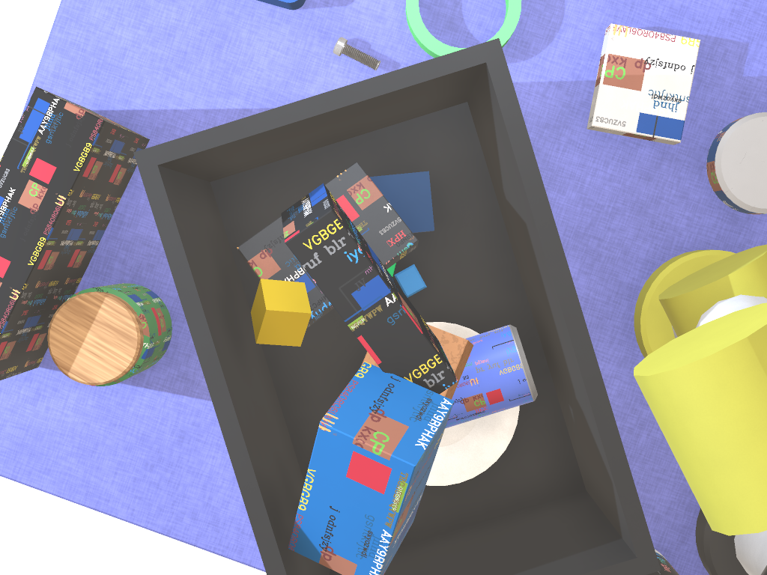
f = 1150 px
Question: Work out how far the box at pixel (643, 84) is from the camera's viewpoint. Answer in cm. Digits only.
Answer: 96.8

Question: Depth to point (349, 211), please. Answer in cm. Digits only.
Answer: 92.9

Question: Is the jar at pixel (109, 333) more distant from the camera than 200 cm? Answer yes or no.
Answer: no

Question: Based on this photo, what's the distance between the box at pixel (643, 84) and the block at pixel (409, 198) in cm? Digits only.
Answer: 22.1

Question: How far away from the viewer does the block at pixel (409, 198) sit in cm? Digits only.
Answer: 94.9

